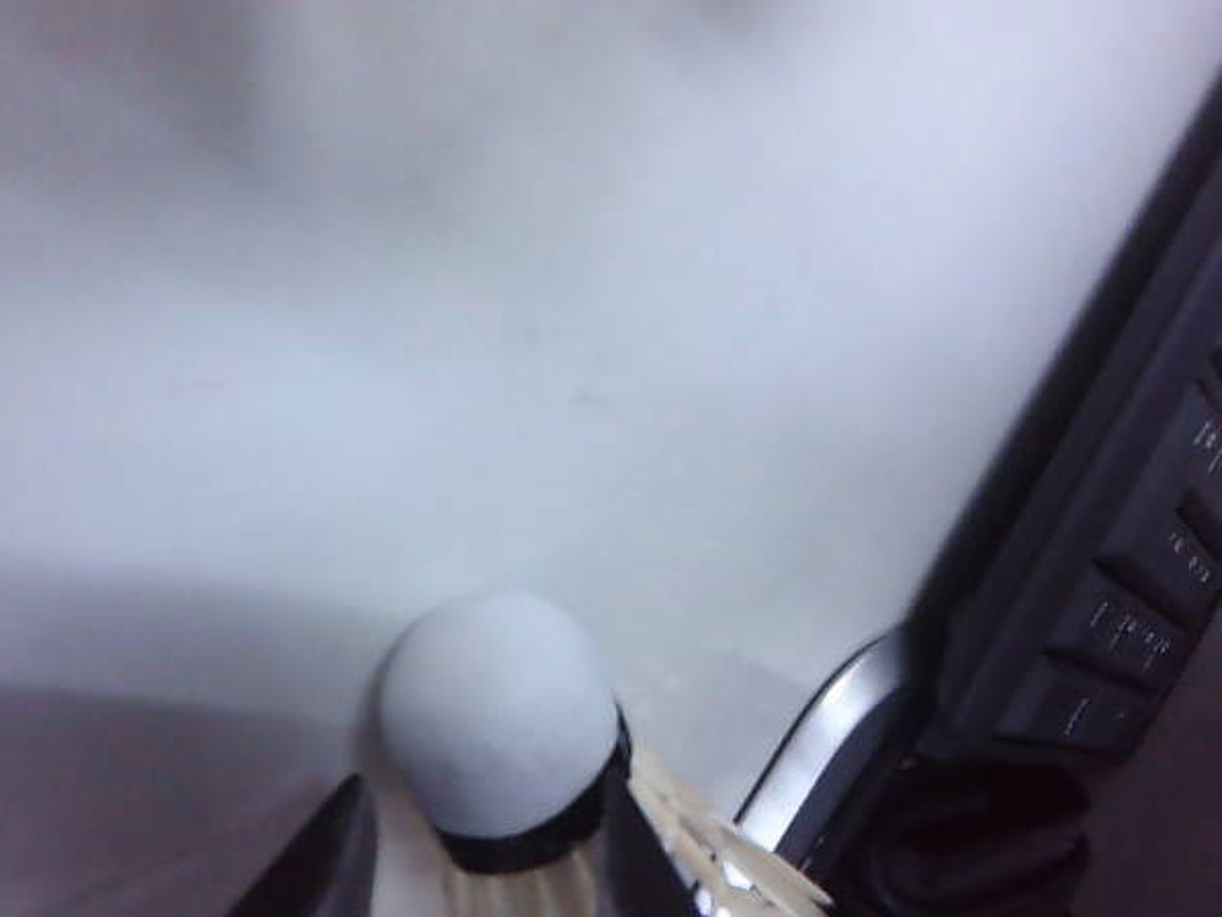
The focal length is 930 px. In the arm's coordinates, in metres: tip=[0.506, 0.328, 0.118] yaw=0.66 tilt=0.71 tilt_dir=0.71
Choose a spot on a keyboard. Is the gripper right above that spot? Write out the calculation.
Keyboard: at (1120, 590)
Going straight down, the gripper lands at: (423, 707)
Gap right in the image ≈ 0.136 m
Gap up in the image ≈ -0.036 m, after correcting for the viewing angle (in raw pixels, the point is above the landing spot)
Image right, in the arm's axes = (cos(yaw), sin(yaw)) = (cos(0.66), sin(0.66)) = (0.790, 0.613)
Image up, in the arm's axes = (-sin(yaw), cos(yaw)) = (-0.613, 0.790)
Move = gap right × image right + gap up × image up = 0.136 × (0.790, 0.613) + (-0.036) × (-0.613, 0.790) = (0.130, 0.055) m
Goal = tip + move = (0.506, 0.328) + (0.130, 0.055) = (0.636, 0.383) m
Length of the move = √(0.130² + 0.055²) = 0.141 m
Lined up (within 0.02 m)? 0.141 ≥ 0.02, so no
